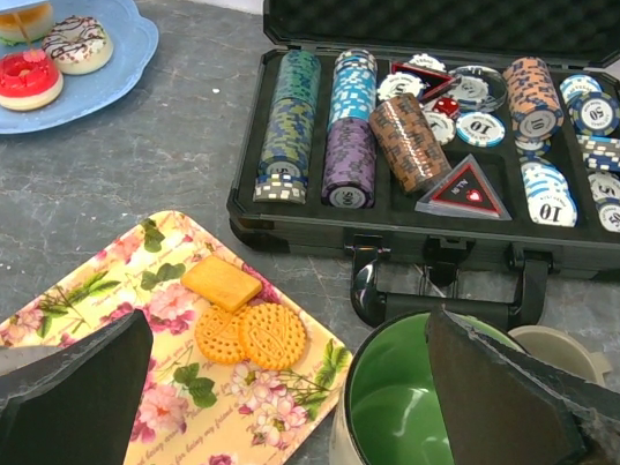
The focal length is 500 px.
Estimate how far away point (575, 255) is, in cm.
36.2
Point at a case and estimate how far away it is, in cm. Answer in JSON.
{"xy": [467, 24], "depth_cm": 46.1}
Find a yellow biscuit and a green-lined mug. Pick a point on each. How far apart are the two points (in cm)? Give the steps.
Yellow biscuit: pixel (273, 330), depth ≈ 34.7 cm
Green-lined mug: pixel (398, 457), depth ≈ 32.0 cm
Offset in the image plane ≈ 11.4 cm
Depth offset = 34.7 − 32.0 = 2.7 cm
Total distance = √(offset in the image plane² + depth offset²) = √(11.4² + 2.7²) = 11.7 cm
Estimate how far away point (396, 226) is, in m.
0.36
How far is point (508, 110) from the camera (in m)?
0.43
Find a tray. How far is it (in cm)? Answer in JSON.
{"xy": [225, 419], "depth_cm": 33.2}
